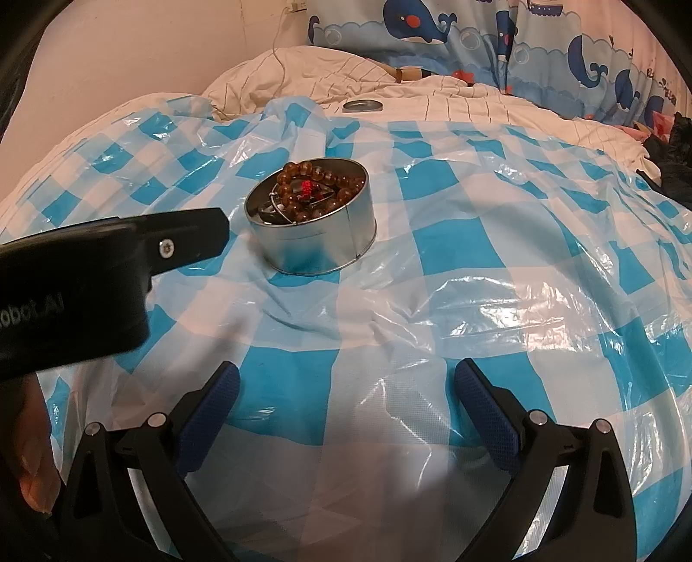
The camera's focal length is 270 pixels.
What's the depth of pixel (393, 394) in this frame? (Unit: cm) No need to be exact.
11 cm

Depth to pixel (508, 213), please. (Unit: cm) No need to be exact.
16 cm

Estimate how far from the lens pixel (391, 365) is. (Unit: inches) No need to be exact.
5 in

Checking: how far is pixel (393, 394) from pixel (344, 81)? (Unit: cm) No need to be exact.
94 cm

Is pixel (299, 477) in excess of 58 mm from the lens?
yes

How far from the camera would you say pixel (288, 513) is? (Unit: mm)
77 mm

